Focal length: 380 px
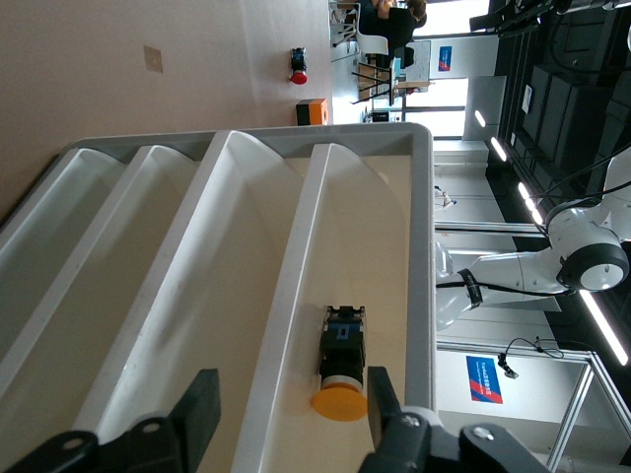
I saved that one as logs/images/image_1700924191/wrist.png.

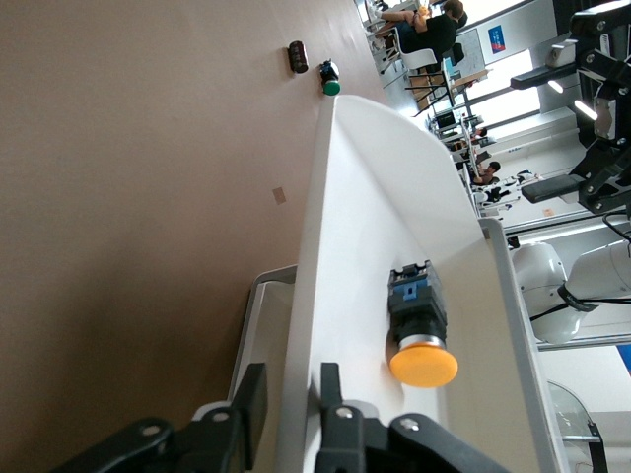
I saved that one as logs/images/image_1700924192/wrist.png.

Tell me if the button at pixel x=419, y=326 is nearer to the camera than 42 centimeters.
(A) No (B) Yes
B
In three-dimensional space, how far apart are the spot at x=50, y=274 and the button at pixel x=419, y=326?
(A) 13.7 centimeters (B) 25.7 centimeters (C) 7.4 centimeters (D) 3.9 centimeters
B
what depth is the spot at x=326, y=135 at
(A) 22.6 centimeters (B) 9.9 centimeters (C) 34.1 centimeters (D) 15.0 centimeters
A
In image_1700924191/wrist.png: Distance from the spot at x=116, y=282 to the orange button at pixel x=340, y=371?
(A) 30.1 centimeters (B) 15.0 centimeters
B
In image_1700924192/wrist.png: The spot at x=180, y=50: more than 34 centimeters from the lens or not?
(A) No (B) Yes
B
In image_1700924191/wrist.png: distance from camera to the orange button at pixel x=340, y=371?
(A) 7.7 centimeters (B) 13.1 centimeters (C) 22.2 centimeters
C
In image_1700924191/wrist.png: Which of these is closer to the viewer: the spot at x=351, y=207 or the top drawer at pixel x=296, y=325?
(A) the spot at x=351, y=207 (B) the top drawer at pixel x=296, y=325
B
